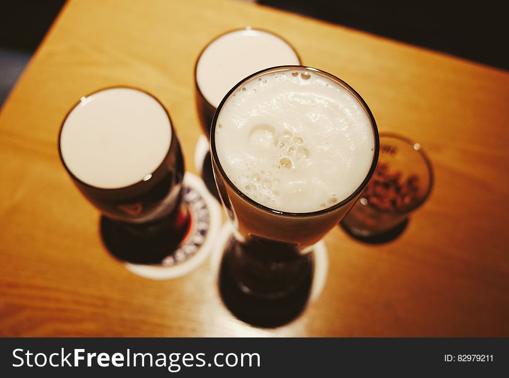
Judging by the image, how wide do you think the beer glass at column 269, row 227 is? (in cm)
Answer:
7cm.
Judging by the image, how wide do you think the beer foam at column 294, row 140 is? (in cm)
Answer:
8cm.
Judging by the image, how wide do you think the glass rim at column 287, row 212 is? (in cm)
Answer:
9cm.
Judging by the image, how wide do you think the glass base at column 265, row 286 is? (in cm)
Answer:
7cm.
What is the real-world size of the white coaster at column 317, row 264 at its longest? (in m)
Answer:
0.09m.
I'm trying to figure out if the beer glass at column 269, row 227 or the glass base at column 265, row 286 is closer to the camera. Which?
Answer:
The beer glass.
